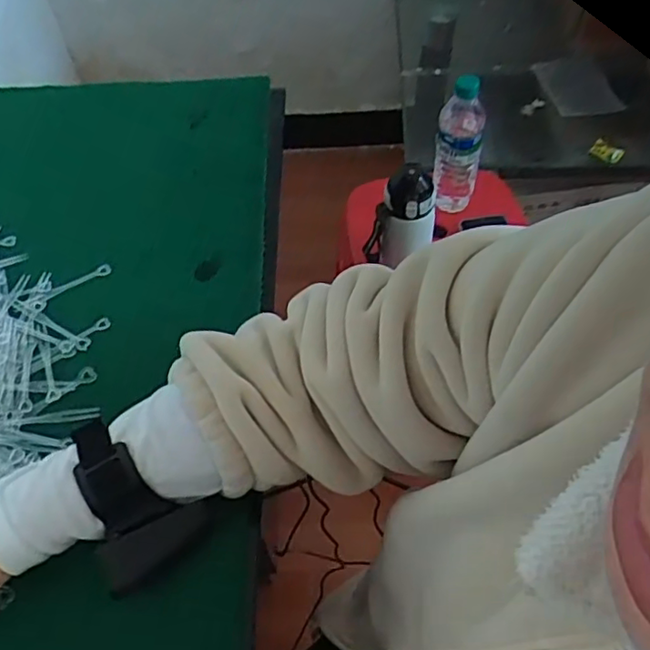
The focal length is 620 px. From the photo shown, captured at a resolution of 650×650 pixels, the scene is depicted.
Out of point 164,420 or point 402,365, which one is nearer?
point 402,365

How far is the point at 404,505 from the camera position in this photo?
39.8 centimetres

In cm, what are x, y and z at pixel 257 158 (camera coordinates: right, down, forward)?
(-8.8, -21.6, 81.1)

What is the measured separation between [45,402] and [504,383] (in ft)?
1.159

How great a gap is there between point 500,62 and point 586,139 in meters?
0.286

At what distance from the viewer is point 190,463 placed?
1.284ft

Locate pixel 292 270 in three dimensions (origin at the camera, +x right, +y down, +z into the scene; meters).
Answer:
(-0.080, -0.134, 1.542)

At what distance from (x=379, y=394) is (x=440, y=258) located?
86 millimetres

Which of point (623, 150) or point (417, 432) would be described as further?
point (623, 150)

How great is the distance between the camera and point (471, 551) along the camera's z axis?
0.323 m

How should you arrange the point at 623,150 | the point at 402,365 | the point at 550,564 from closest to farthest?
the point at 550,564
the point at 402,365
the point at 623,150

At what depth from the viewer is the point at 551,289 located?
0.916 ft

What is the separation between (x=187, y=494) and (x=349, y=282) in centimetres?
17.2

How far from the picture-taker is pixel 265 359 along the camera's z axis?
0.398 meters

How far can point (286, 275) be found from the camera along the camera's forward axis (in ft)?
5.039

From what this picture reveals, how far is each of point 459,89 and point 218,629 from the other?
696 millimetres

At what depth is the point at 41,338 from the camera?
20.28 inches

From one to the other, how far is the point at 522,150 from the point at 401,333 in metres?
0.870

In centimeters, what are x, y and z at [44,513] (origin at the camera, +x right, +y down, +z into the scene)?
(-16.8, 11.3, 37.3)

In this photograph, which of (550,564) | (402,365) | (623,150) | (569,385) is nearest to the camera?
(550,564)

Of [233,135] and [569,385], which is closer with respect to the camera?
[569,385]

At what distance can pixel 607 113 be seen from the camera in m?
1.104

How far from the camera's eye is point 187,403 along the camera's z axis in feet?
1.302
